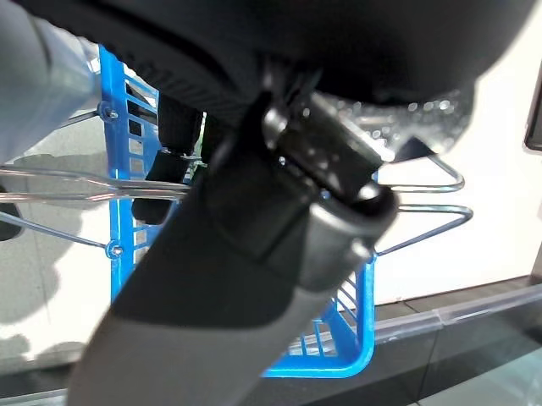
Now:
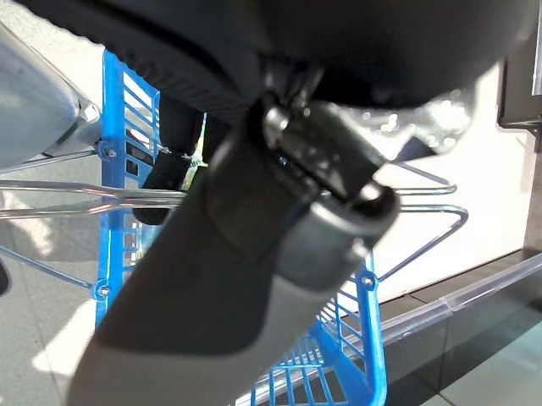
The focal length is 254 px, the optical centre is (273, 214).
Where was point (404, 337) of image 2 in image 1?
[389, 341]
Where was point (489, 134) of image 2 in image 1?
[513, 153]
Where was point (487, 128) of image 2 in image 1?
[511, 146]
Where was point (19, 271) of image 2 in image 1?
[31, 219]
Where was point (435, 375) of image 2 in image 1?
[416, 384]
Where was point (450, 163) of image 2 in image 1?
[467, 177]
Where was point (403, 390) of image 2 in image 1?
[381, 392]
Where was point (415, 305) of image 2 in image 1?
[407, 313]
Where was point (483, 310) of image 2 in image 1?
[476, 329]
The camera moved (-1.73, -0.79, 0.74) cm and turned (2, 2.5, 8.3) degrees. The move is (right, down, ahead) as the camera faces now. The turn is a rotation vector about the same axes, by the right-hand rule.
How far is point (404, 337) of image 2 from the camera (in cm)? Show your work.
Match in image 1: (389, 341)
Lens distortion: small
Without the rotation = (389, 341) rotated by (-2, -2.5, -8.3) degrees = (395, 332)
Shift in x = 395 - 404 = -9 px, too small to triangulate
Estimated depth ≈ 64.8 cm
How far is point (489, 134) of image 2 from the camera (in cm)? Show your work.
Match in image 1: (513, 153)
Lens distortion: small
Without the rotation = (513, 153) rotated by (-2, -2.5, -8.3) degrees = (481, 133)
Shift in x = 481 - 489 = -8 px, too small to triangulate
Estimated depth ≈ 90.6 cm
